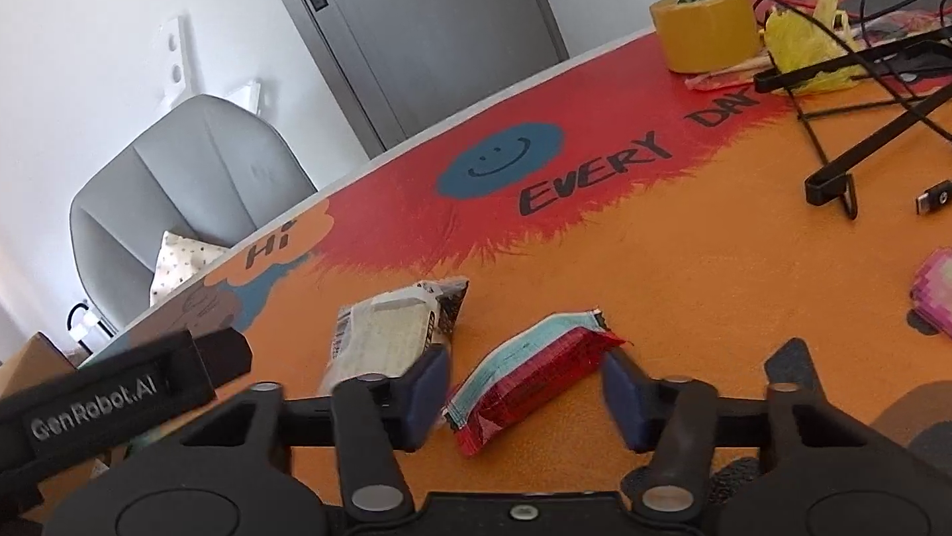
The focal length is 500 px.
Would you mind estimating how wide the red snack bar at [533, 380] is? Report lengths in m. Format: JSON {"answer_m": 0.026}
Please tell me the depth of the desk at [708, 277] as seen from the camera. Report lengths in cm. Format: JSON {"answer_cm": 18.6}
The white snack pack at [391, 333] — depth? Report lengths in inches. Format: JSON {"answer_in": 7.4}
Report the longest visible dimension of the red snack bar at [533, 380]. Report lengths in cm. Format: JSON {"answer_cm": 6.7}
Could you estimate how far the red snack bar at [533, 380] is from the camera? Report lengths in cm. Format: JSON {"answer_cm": 16.3}
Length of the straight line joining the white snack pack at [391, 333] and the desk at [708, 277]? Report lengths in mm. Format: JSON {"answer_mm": 127}
